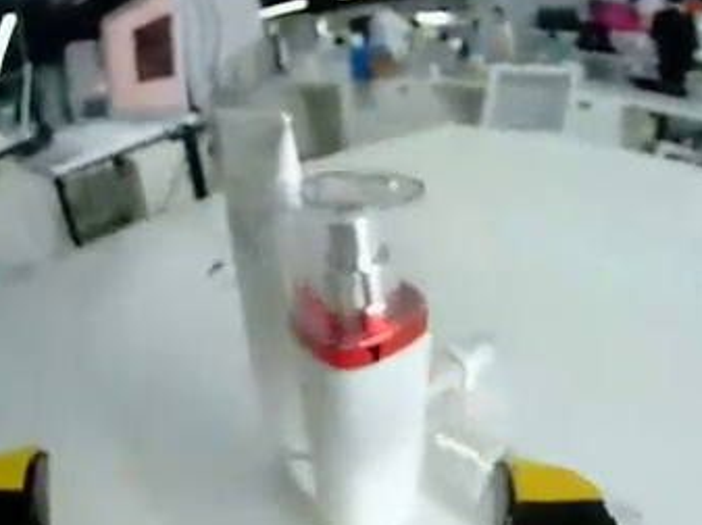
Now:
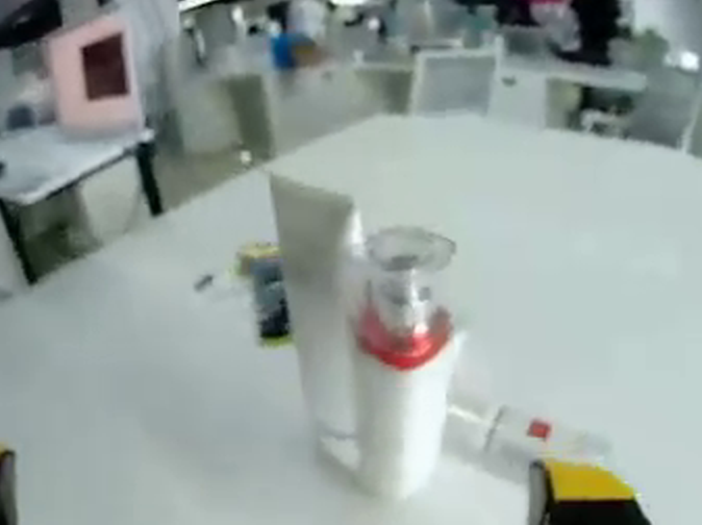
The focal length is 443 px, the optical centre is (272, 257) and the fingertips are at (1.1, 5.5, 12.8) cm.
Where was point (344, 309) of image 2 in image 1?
[281, 276]
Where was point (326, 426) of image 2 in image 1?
[286, 443]
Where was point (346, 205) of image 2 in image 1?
[279, 128]
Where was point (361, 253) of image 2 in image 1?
[295, 196]
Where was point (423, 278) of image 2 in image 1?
[377, 233]
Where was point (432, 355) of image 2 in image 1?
[395, 347]
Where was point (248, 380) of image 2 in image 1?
[228, 387]
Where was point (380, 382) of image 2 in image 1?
[322, 376]
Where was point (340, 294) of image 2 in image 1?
[276, 256]
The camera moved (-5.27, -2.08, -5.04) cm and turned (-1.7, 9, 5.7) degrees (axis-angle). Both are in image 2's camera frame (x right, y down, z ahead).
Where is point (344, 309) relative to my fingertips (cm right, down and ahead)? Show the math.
Same point in image 1: (281, 276)
Lens distortion: small
Without the rotation = (281, 276) rotated by (1.7, -9, -5.7) degrees = (212, 265)
Shift in x = 212 − 344 = -132 px
Pixels from centre = 212 − 272 = -60 px
Depth = (focal length × move right − pixels from centre × move ahead) ÷ shift = (443 × (-5.27) − (-60) × (-5.04)) ÷ (-132) = (-2334.61 − 302.4) ÷ (-132) = -2637.01 ÷ (-132) = 20.0 cm
Right of the camera = (x − centre x) × depth ÷ focal length = (344 − 272) × 20.0 ÷ 443 = 3.3 cm
Down from the camera = (y − centre y) × depth ÷ focal length = (309 − 257) × 20.0 ÷ 443 = 2.3 cm
Offset = (right, down, depth) − fingertips = (3.3, 2.3, 20.0) − (1.1, 5.5, 12.8) = (2.2, -3.2, 7.2) cm
Between the fingers? no
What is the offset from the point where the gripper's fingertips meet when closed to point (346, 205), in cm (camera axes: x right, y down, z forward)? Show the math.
Same point in image 1: (279, 128)
Lens distortion: small
Without the rotation = (279, 128) rotated by (1.7, -9, -5.7) degrees = (195, 115)
Shift in x = 195 − 346 = -151 px
Pixels from centre = 195 − 272 = -77 px
Depth = (focal length × move right − pixels from centre × move ahead) ÷ shift = (443 × (-5.27) − (-77) × (-5.04)) ÷ (-151) = (-2334.61 − 388.08) ÷ (-151) = -2722.69 ÷ (-151) = 18.0 cm
Right of the camera = (x − centre x) × depth ÷ focal length = (346 − 272) × 18.0 ÷ 443 = 3.0 cm
Down from the camera = (y − centre y) × depth ÷ focal length = (205 − 257) × 18.0 ÷ 443 = -2.1 cm
Offset = (right, down, depth) − fingertips = (3.0, -2.1, 18.0) − (1.1, 5.5, 12.8) = (1.9, -7.6, 5.2) cm
Between the fingers? no
